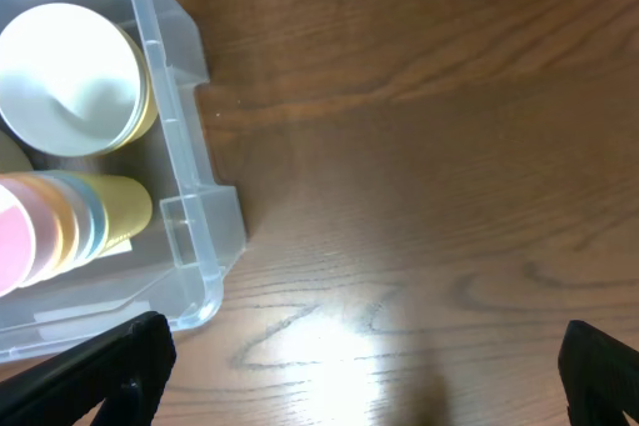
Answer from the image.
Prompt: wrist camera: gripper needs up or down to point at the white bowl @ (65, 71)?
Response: up

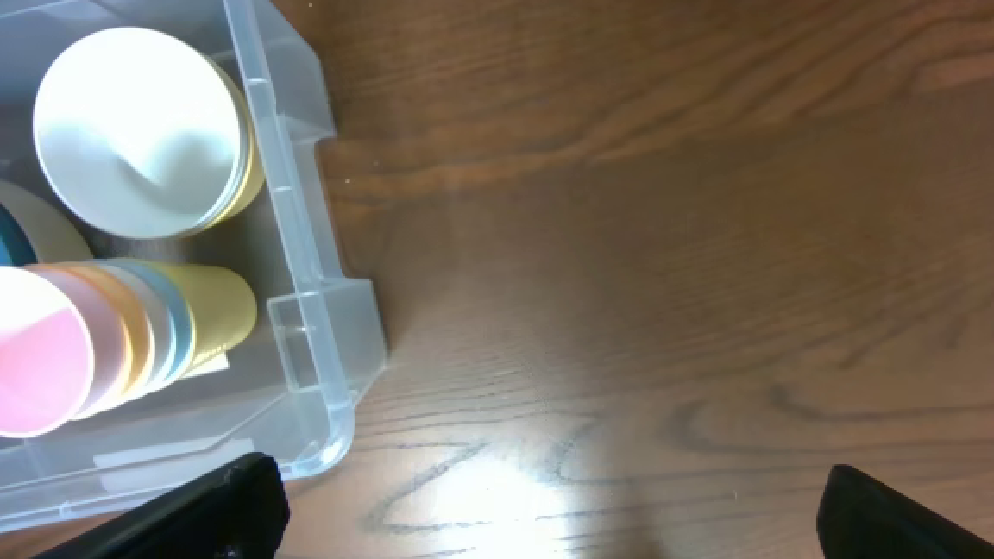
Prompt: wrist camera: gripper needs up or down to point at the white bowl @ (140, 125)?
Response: up

